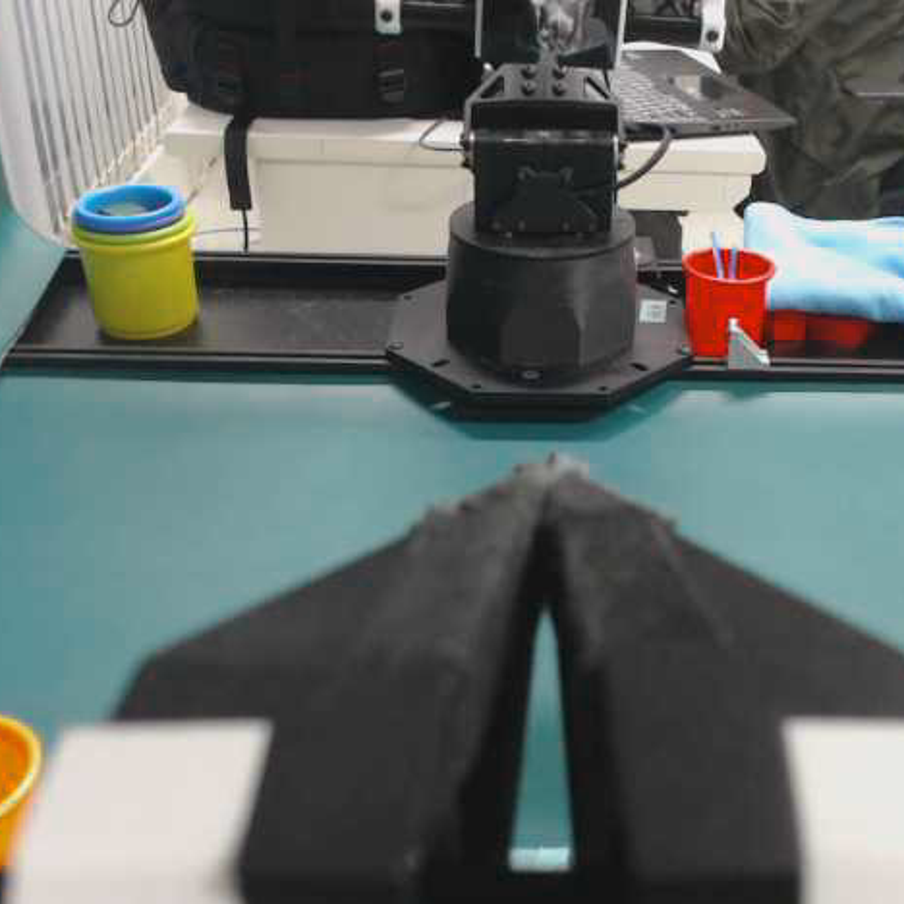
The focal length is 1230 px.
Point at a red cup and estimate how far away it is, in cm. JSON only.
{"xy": [727, 302], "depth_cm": 73.3}
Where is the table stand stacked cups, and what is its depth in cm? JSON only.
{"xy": [134, 255], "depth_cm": 73.0}
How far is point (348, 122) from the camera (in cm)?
126.0
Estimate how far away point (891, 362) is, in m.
0.749
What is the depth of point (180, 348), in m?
0.736
